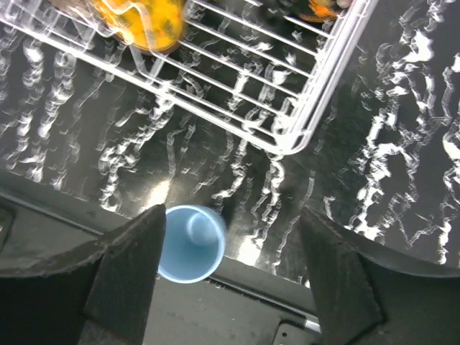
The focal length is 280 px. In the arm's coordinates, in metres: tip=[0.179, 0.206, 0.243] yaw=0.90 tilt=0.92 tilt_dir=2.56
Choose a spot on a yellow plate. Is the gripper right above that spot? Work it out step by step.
Yellow plate: pixel (151, 24)
Where the gripper would land: (252, 197)
Offset right in the picture ≈ -0.120 m
Offset up in the picture ≈ 0.217 m
Picture right, in the arm's axes = (cos(yaw), sin(yaw)) = (cos(0.90), sin(0.90)) = (0.622, 0.783)
Picture up, in the arm's axes = (-sin(yaw), cos(yaw)) = (-0.783, 0.622)
Move = offset right * picture right + offset up * picture up = -0.120 * (0.622, 0.783) + 0.217 * (-0.783, 0.622) = (-0.245, 0.041) m
New position = tip + move = (0.179, 0.206) + (-0.245, 0.041) = (-0.066, 0.247) m
Distance to move = sqrt((-0.245)^2 + 0.041^2) = 0.248 m
Lined up (within 0.02 m)? 0.248 >= 0.02, so no
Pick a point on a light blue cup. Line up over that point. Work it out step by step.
Light blue cup: pixel (194, 244)
Where the gripper would land: (252, 197)
Offset right in the picture ≈ -0.079 m
Offset up in the picture ≈ -0.063 m
Picture right, in the arm's axes = (cos(yaw), sin(yaw)) = (cos(0.90), sin(0.90)) = (0.622, 0.783)
Picture up, in the arm's axes = (-sin(yaw), cos(yaw)) = (-0.783, 0.622)
Move = offset right * picture right + offset up * picture up = -0.079 * (0.622, 0.783) + (-0.063) * (-0.783, 0.622) = (0.000, -0.101) m
New position = tip + move = (0.179, 0.206) + (0.000, -0.101) = (0.179, 0.105) m
Distance to move = sqrt(0.000^2 + (-0.101)^2) = 0.101 m
Lined up before the move (within 0.02 m)? 0.101 >= 0.02, so no
